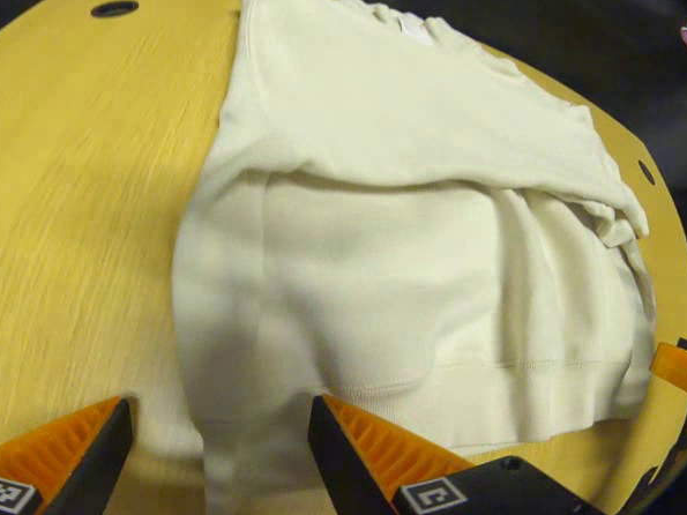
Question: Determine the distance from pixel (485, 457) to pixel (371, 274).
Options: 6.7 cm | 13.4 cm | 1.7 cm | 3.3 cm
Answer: 13.4 cm

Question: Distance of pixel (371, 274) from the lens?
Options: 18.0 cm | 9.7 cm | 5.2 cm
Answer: 18.0 cm

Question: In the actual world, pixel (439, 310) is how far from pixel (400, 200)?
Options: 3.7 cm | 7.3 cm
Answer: 7.3 cm

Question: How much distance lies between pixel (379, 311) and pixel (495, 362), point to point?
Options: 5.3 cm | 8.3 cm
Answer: 8.3 cm

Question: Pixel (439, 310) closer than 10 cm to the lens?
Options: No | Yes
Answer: No

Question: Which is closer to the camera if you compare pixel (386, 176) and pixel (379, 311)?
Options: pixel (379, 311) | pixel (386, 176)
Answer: pixel (379, 311)

